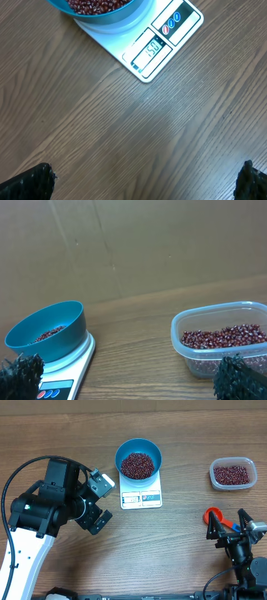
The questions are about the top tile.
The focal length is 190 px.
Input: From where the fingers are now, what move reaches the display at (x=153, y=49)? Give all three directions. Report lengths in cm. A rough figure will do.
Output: 1 cm to the right; 2 cm up; 26 cm forward
